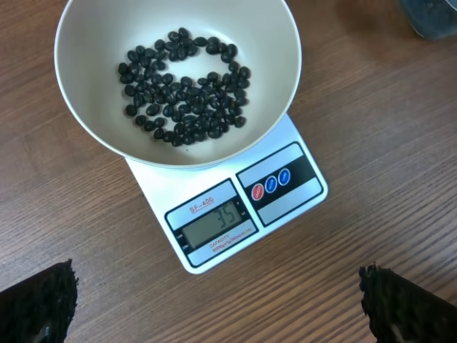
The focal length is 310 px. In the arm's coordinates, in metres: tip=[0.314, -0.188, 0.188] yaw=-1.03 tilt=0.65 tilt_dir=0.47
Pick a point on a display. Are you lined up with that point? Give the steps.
Display: at (218, 221)
Where the gripper would land if it went straight down: (213, 248)
Offset right in the picture ≈ 0.004 m
Offset up in the picture ≈ 0.024 m
Picture right, in the arm's axes = (cos(yaw), sin(yaw)) = (cos(-1.03), sin(-1.03)) = (0.515, -0.857)
Picture up, in the arm's axes = (-sin(yaw), cos(yaw)) = (0.857, 0.515)
Move = offset right × picture right + offset up × picture up = 0.004 × (0.515, -0.857) + 0.024 × (0.857, 0.515) = (0.023, 0.009) m
New position = tip + move = (0.314, -0.188) + (0.023, 0.009) = (0.337, -0.179) m
Length of the move = √(0.023² + 0.009²) = 0.025 m
Lined up (within 0.02 m)? 0.025 ≥ 0.02, so no
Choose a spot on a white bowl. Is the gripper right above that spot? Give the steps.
White bowl: at (93, 86)
Where the gripper would land if it went straight down: (213, 248)
Offset right in the picture ≈ -0.097 m
Offset up in the picture ≈ 0.126 m
Picture right, in the arm's axes = (cos(yaw), sin(yaw)) = (cos(-1.03), sin(-1.03)) = (0.515, -0.857)
Picture up, in the arm's axes = (-sin(yaw), cos(yaw)) = (0.857, 0.515)
Move = offset right × picture right + offset up × picture up = -0.097 × (0.515, -0.857) + 0.126 × (0.857, 0.515) = (0.058, 0.148) m
New position = tip + move = (0.314, -0.188) + (0.058, 0.148) = (0.372, -0.040) m
Length of the move = √(0.058² + 0.148²) = 0.159 m
Lined up (within 0.02 m)? 0.159 ≥ 0.02, so no
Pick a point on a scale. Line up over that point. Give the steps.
Scale: at (235, 214)
Where the gripper would land if it went straight down: (213, 248)
Offset right in the picture ≈ 0.019 m
Offset up in the picture ≈ 0.030 m
Picture right, in the arm's axes = (cos(yaw), sin(yaw)) = (cos(-1.03), sin(-1.03)) = (0.515, -0.857)
Picture up, in the arm's axes = (-sin(yaw), cos(yaw)) = (0.857, 0.515)
Move = offset right × picture right + offset up × picture up = 0.019 × (0.515, -0.857) + 0.030 × (0.857, 0.515) = (0.035, -0.001) m
New position = tip + move = (0.314, -0.188) + (0.035, -0.001) = (0.349, -0.189) m
Length of the move = √(0.035² + (-0.001)²) = 0.035 m
Lined up before moving (within 0.02 m)? 0.035 ≥ 0.02, so no
